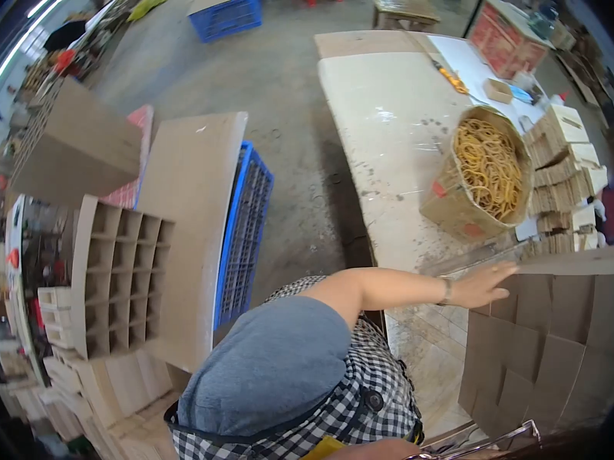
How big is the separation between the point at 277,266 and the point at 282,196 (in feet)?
1.345

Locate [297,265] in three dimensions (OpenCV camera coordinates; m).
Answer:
(-0.052, 0.196, 1.303)

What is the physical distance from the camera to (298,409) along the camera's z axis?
137mm

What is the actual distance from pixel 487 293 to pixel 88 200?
104.6 cm

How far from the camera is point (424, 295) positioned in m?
0.346

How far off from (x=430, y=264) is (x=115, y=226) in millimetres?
956

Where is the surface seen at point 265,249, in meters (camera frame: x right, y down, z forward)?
(-0.241, 0.114, 1.342)

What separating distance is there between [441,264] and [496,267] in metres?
0.241

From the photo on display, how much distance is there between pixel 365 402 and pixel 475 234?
0.518 metres

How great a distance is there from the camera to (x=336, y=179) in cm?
133.7

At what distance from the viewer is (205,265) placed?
2.886ft

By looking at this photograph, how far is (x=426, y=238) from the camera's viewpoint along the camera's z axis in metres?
0.582

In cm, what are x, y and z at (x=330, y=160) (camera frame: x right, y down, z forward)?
(14.4, -41.4, 136.5)

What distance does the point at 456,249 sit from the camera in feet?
1.881

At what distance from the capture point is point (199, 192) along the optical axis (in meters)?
0.946

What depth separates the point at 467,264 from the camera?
0.559 meters

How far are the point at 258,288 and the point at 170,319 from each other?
0.576 metres

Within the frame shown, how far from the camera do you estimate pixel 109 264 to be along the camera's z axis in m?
0.553

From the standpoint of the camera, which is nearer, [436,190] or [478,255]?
[436,190]
